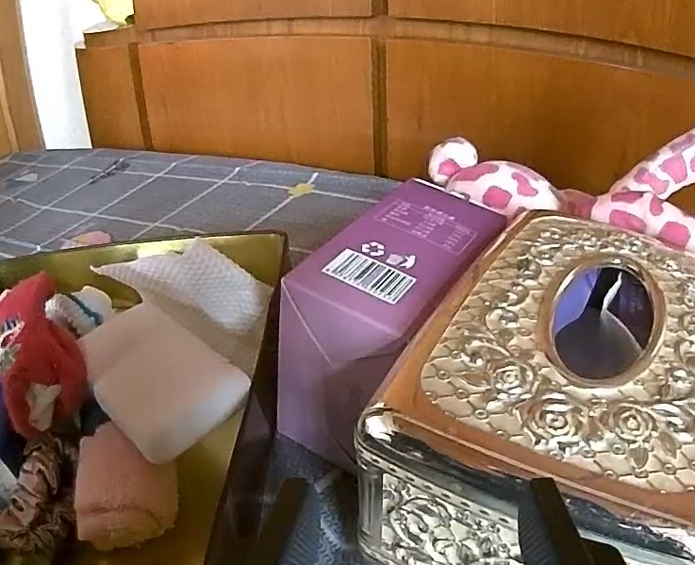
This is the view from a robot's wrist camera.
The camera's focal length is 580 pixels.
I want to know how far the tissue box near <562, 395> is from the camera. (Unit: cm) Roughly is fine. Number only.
16
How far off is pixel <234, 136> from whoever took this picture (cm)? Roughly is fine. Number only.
70
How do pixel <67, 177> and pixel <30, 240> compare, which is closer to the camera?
pixel <30, 240>
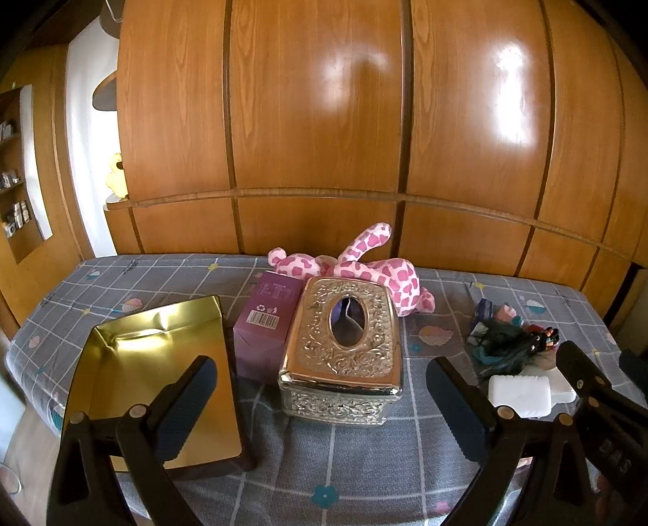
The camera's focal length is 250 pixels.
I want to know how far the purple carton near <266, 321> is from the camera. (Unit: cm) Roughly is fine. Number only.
27
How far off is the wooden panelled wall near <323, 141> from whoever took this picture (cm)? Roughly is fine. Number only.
48
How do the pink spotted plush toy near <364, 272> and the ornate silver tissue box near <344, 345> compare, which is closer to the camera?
ornate silver tissue box
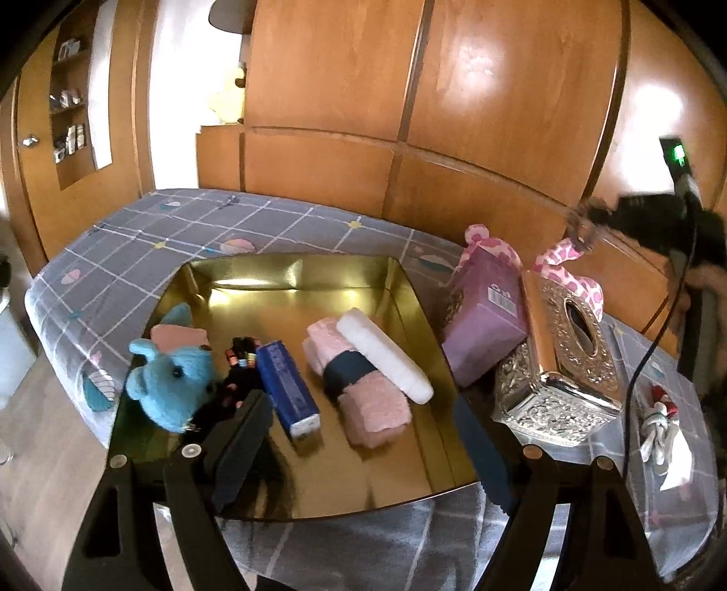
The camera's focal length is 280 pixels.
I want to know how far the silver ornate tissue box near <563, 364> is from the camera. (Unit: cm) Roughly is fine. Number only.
18
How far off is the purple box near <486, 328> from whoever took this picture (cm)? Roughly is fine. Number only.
22
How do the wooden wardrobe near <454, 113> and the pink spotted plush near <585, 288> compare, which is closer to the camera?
pink spotted plush
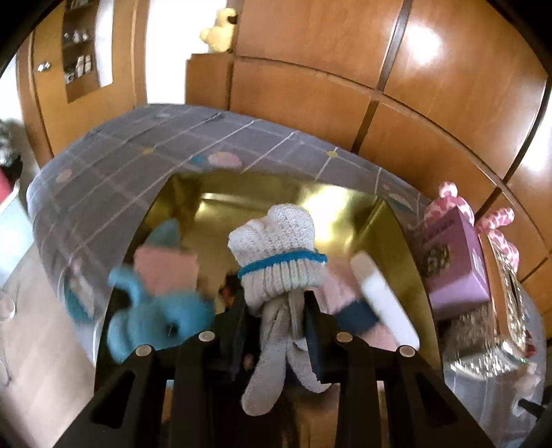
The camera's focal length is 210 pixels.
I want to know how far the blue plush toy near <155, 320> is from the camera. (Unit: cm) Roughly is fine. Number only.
10
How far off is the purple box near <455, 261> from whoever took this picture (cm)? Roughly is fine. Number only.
15
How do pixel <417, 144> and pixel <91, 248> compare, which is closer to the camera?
pixel <91, 248>
